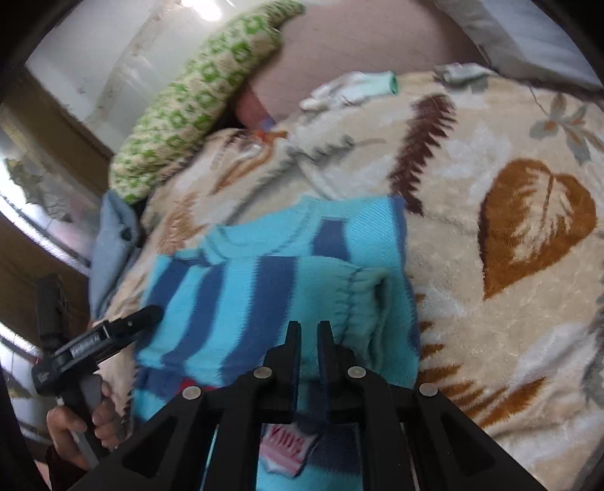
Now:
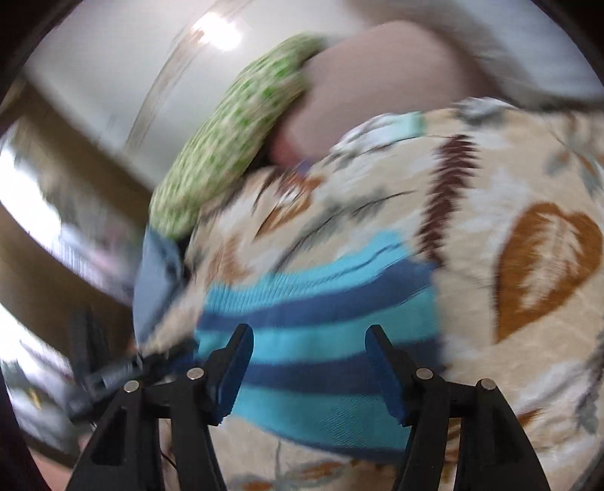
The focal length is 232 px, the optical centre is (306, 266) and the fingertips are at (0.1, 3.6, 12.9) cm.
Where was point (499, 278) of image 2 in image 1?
[485, 225]
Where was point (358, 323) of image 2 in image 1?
[320, 273]
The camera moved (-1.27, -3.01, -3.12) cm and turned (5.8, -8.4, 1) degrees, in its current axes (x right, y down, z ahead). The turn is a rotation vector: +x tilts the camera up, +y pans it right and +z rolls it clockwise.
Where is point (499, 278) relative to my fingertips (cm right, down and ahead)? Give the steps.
Same point in image 1: (485, 225)
Lens distortion: too large to triangulate
Depth by eye ~ 14.4 cm
Right of the camera ~ 16.1 cm
Down from the camera ~ 1.0 cm
Offset = (right, down, depth) - fingertips = (16.1, 1.0, 14.4) - (0.1, 3.6, 12.9) = (16.0, -2.6, 1.5) cm
Between the fingers? no
